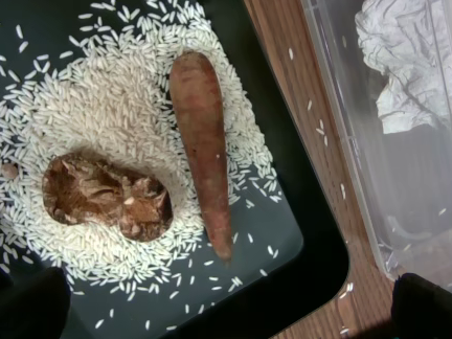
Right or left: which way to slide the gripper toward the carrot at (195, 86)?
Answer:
It's left for the carrot at (195, 86).
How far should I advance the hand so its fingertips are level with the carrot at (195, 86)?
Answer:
It's 102 mm.
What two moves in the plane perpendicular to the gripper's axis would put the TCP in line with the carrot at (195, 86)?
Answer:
Move 18 mm to the left and 33 mm up.
